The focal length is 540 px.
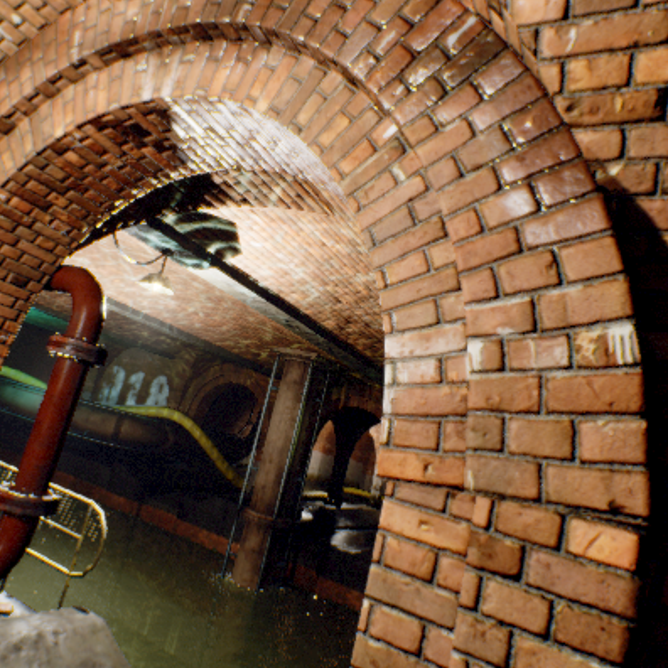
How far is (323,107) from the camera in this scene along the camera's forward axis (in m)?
2.15

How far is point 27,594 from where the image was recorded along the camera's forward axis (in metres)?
17.8

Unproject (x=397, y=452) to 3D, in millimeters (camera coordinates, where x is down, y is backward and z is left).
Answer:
(351, -1651, -182)

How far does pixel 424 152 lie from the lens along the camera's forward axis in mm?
1735

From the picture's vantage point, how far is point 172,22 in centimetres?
253

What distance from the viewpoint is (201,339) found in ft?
45.9

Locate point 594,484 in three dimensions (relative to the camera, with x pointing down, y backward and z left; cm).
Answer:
(34, -128, -58)

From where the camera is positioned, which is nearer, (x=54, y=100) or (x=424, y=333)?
(x=424, y=333)

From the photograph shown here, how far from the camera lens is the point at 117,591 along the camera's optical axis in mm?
17322

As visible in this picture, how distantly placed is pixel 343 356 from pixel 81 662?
6.85 meters

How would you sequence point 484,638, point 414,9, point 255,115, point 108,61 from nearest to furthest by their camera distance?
point 484,638 < point 414,9 < point 255,115 < point 108,61

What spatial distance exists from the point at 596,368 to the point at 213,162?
2.59 metres

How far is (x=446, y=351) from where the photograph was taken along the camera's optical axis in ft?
5.45

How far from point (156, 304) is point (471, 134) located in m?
10.8

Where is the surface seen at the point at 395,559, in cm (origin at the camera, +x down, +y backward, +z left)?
(64, -159, -17)

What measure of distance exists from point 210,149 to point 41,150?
3.27ft

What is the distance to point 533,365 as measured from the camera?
4.64ft

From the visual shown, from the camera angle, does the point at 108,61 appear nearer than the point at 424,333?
No

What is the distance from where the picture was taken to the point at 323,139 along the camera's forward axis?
211 centimetres

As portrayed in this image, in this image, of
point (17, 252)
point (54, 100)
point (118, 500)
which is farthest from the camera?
point (118, 500)

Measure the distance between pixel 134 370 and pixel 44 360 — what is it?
19.9ft

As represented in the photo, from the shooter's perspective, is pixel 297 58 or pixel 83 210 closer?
pixel 297 58

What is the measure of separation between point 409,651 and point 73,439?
23.7m
